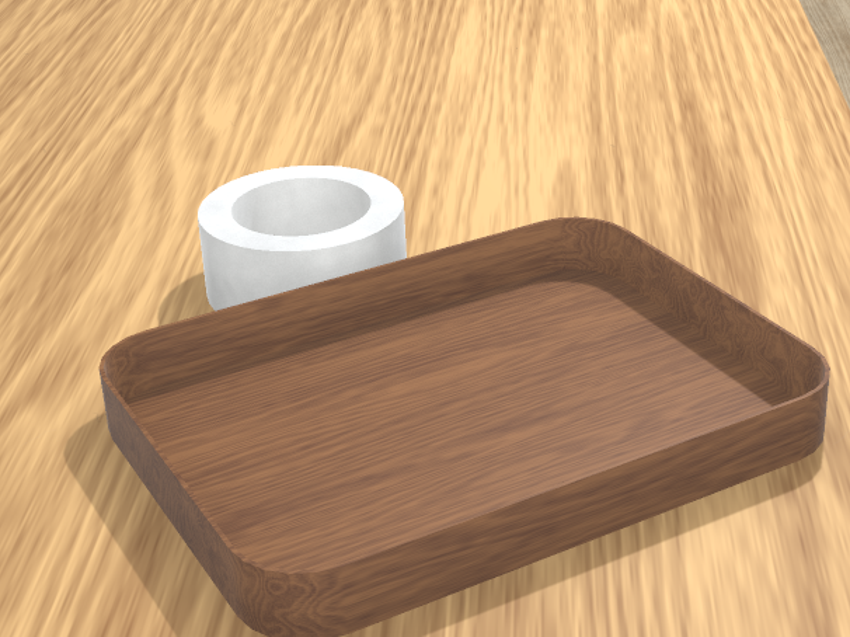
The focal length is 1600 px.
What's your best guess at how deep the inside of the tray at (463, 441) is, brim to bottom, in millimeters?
31 millimetres
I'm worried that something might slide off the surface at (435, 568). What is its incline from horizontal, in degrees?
90 deg
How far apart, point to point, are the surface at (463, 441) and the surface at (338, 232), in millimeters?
154 millimetres
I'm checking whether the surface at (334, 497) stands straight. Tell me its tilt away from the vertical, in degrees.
90 deg
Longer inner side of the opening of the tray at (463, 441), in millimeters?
290 millimetres
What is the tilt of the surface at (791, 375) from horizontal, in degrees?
90 deg
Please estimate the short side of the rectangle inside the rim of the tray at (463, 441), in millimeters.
216 millimetres
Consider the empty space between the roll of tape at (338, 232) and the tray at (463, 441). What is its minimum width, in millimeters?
5 millimetres
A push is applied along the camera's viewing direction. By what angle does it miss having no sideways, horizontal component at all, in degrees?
61 deg
